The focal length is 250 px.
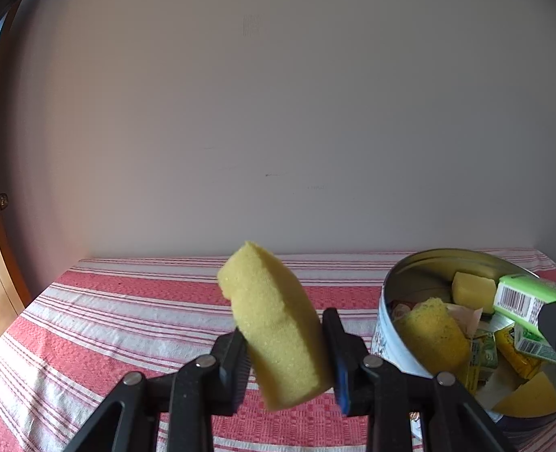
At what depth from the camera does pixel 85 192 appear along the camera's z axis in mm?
421

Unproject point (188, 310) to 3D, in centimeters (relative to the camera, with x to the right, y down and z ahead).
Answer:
(-11.8, 10.7, 29.6)

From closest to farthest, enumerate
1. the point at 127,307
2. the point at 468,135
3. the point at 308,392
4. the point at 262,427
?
the point at 308,392 < the point at 262,427 < the point at 127,307 < the point at 468,135

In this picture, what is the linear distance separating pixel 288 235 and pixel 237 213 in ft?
0.316

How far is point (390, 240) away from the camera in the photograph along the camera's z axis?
1.377ft

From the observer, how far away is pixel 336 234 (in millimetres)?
423

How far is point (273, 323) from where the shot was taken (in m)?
0.091

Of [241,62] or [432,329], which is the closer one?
[432,329]

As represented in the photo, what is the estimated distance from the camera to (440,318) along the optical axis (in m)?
0.155

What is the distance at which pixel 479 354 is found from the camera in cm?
14.0

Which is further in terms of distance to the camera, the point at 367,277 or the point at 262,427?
the point at 367,277

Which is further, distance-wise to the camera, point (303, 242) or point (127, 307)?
point (303, 242)

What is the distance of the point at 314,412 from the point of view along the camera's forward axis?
0.157m

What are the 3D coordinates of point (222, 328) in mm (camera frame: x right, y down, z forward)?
(-65, 116, 263)

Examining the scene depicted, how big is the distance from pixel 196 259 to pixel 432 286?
38.5 cm

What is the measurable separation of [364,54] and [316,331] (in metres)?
0.405

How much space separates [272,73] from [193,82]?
0.129m

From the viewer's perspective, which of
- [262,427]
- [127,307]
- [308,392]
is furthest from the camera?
[127,307]

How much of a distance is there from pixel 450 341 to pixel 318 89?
1.201 feet

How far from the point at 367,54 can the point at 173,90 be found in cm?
32.0

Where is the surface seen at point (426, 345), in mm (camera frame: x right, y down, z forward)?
(112, 88, 146)

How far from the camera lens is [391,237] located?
0.418 m

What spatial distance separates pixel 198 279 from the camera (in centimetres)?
36.6
